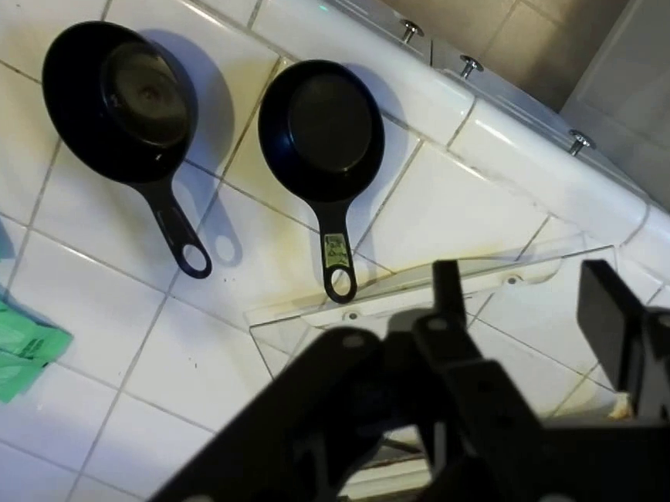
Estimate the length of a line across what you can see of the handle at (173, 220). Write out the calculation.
Actual size ≈ 7.6 cm
Edge pixels: (152, 183), (206, 276)
Size in the image = √((206 - 152)² + (276 - 183)²) = 108 px
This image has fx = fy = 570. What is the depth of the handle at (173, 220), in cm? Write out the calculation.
Distance = focal length × actual size / size in the image = 570 × 7.6 / 108 = 40.1 cm
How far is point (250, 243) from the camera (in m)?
0.435
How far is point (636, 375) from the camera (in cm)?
13.2
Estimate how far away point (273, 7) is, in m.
0.369
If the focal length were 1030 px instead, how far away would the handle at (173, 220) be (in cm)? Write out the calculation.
Distance = focal length × actual size / size in the image = 1030 × 7.6 / 108 = 72.5 cm
